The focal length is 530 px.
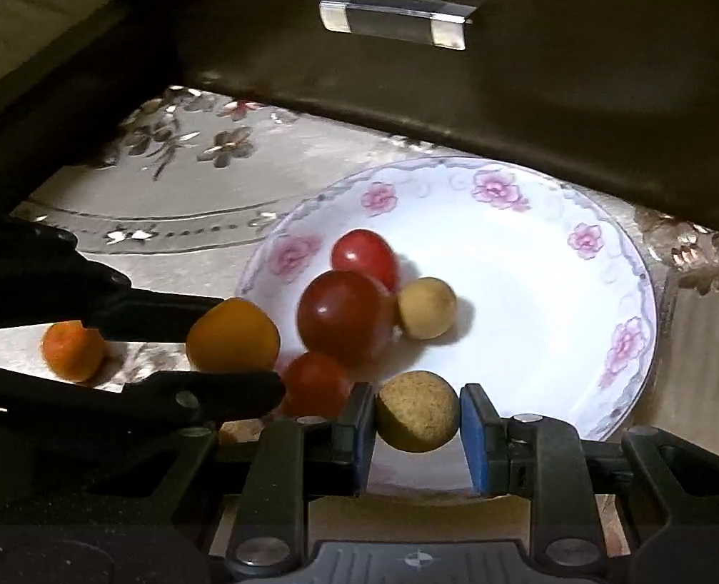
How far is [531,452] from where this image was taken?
97 mm

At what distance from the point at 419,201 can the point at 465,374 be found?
0.330ft

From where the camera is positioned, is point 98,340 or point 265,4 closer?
point 98,340

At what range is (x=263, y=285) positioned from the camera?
0.796 feet

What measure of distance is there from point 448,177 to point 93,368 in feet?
0.694

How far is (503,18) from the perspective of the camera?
0.238 meters

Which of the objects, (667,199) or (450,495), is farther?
(667,199)

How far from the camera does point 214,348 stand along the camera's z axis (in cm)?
17.7

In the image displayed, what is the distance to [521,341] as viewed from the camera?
0.227m

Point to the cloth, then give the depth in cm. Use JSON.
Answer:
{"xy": [168, 225], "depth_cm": 32.1}

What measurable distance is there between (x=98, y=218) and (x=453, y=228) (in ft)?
0.793

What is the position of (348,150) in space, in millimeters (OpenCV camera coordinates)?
(-8, -91, 335)

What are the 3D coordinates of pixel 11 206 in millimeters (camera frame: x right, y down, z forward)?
(-283, -64, 357)

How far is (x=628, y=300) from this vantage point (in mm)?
205

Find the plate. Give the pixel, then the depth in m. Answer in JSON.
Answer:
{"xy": [538, 300], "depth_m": 0.238}

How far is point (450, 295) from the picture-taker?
224 mm

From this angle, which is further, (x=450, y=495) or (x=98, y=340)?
(x=98, y=340)

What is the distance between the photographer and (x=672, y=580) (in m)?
0.044

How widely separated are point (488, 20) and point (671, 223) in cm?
14.9
